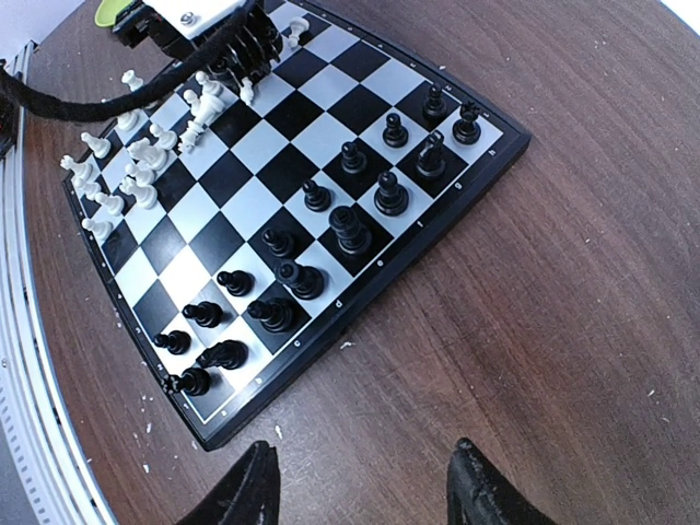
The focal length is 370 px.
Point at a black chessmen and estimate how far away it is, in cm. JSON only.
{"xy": [389, 196], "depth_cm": 19.8}
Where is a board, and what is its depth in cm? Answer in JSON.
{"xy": [331, 92], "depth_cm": 23.6}
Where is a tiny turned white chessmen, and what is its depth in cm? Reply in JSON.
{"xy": [166, 137], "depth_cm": 24.5}
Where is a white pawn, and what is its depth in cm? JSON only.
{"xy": [101, 147], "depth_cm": 25.8}
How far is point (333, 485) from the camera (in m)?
0.193
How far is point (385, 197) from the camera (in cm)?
19.9
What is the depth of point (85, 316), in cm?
25.1
